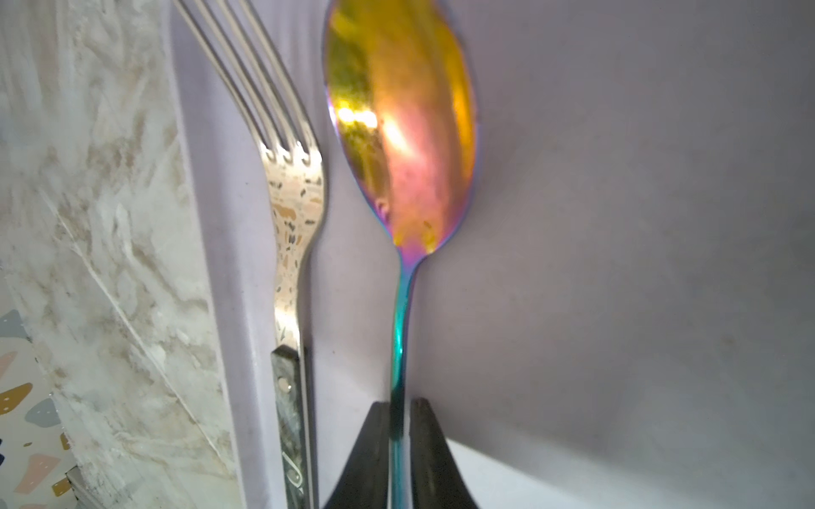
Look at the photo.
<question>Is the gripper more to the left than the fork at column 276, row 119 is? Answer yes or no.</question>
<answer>no</answer>
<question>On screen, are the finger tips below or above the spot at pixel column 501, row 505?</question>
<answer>In the picture, the finger tips are above the spot at pixel column 501, row 505.</answer>
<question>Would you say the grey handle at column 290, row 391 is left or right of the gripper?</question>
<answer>left</answer>
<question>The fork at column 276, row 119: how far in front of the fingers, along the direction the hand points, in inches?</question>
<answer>1.3in along the approach axis.</answer>
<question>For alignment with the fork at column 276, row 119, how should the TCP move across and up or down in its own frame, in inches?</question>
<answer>Go 1.6in left and 3.3in up.</answer>
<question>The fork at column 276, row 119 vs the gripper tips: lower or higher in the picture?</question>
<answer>The fork at column 276, row 119 is higher in the picture.</answer>
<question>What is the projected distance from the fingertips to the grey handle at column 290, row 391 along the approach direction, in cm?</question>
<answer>Estimated 1.0cm.</answer>
